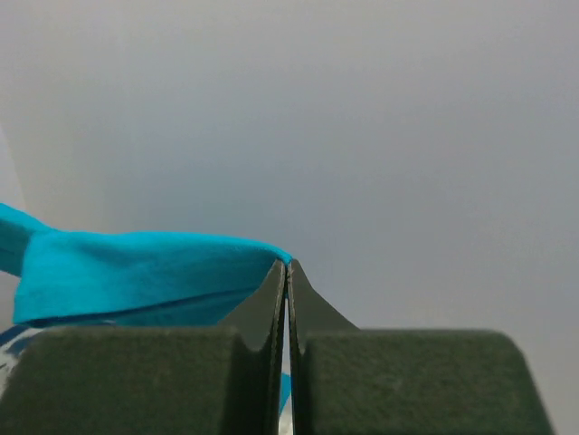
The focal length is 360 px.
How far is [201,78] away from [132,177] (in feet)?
0.860

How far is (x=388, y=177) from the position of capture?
47.6cm

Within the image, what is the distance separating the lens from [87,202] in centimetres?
78.5

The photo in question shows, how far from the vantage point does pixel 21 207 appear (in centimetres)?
87.6

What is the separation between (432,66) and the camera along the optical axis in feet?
1.350

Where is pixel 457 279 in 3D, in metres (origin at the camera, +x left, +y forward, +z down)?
(-0.227, 0.480, 0.079)

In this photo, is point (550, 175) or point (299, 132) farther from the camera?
point (299, 132)

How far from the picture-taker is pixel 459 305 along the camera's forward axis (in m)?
0.491

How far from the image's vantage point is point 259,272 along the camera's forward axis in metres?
0.154

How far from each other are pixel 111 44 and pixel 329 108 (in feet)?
1.329

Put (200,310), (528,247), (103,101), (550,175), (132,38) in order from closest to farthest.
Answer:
(200,310) → (550,175) → (528,247) → (132,38) → (103,101)

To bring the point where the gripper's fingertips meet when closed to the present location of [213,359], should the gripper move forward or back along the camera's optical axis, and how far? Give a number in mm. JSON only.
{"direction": "back", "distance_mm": 116}

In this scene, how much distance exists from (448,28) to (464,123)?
0.107 meters

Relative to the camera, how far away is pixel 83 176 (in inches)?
29.74

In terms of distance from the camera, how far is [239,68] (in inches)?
20.43

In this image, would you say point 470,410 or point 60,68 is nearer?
point 470,410

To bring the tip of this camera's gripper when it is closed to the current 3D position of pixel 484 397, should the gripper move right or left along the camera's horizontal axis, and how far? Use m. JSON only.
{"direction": "right", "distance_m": 0.018}

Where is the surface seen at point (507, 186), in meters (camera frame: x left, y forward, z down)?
(-0.259, 0.418, -0.042)

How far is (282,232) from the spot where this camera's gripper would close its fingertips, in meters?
0.434

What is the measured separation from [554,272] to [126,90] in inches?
27.63

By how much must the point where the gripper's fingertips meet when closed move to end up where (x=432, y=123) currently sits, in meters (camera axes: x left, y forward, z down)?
(-0.175, 0.281, -0.138)

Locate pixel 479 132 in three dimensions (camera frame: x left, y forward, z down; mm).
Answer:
(-222, 411, -103)

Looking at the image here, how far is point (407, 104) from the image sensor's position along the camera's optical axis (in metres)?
0.436

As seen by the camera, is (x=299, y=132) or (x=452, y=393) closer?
(x=452, y=393)

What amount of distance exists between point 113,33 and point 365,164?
1.565 feet

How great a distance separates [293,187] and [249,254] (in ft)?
1.309

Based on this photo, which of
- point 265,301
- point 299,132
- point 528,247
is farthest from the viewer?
point 299,132
